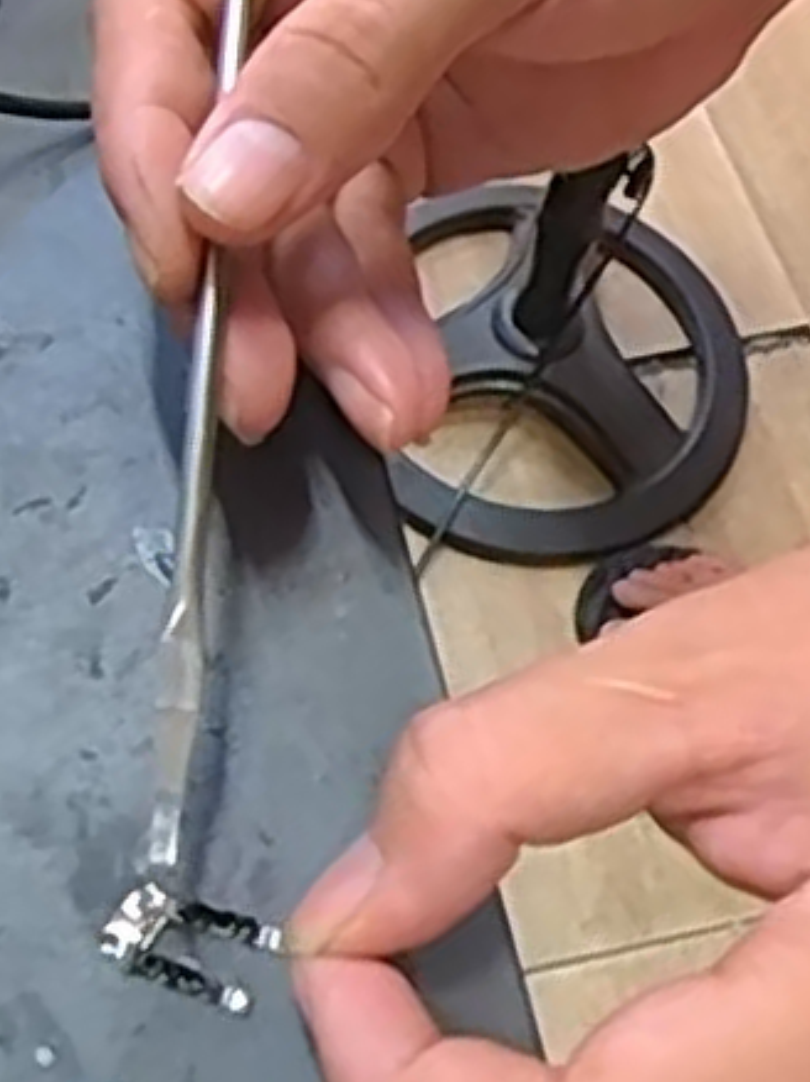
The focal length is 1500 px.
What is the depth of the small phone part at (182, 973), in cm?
21.2
